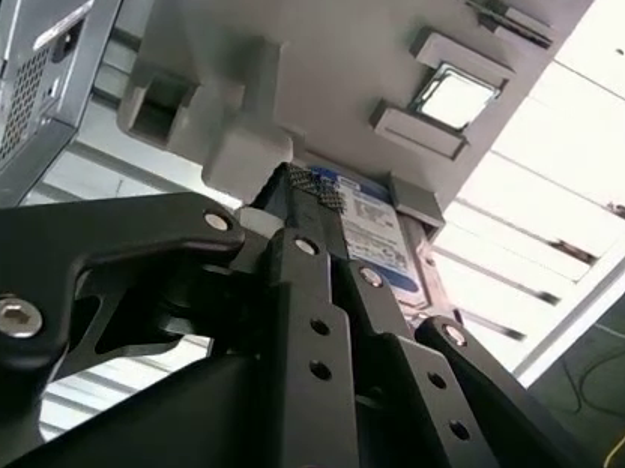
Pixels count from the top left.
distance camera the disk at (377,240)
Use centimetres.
Estimated at 31.5 centimetres.
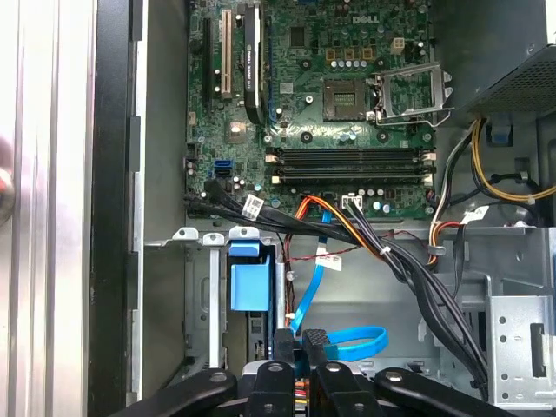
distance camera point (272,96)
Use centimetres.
Estimated at 34.5 centimetres.
